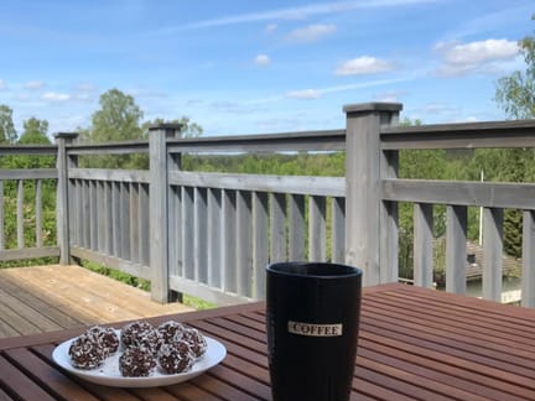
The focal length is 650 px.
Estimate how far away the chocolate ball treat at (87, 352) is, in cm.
88.3
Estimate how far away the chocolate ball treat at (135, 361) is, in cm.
84.8
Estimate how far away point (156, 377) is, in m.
0.862
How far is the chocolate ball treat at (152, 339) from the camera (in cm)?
88.5
